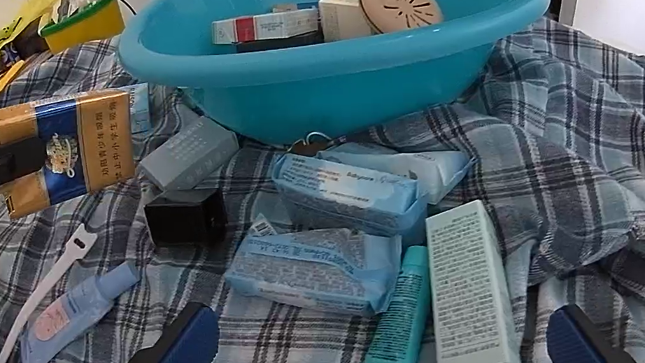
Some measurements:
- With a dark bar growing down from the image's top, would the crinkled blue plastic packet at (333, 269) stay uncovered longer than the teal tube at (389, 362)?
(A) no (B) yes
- A
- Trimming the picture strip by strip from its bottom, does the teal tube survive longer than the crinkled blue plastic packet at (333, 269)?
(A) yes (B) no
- B
